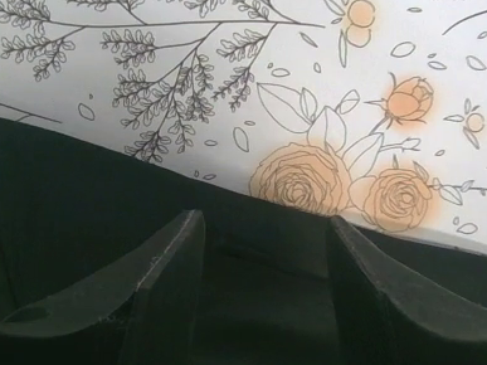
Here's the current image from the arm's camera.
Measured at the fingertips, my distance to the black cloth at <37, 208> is 8.5 cm.
